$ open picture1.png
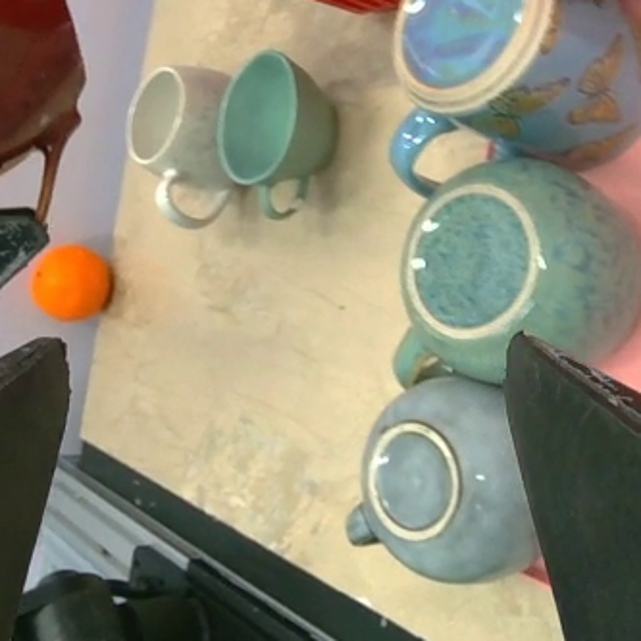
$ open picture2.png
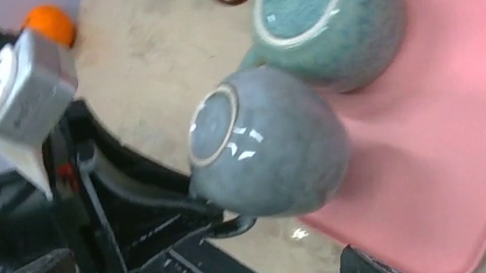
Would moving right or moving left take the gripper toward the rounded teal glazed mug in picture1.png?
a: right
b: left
a
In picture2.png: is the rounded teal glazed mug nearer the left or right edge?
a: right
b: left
a
